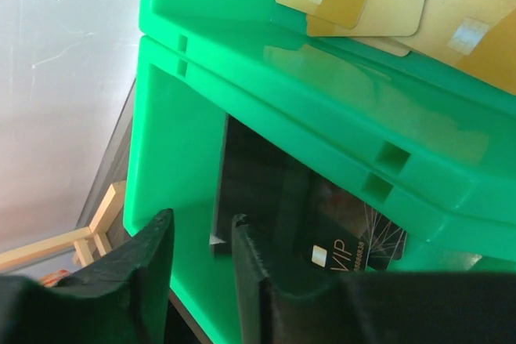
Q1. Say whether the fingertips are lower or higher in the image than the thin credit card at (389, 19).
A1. lower

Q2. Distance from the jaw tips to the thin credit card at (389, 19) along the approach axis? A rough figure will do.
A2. 56 mm

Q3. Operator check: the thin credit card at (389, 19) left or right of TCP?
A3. right

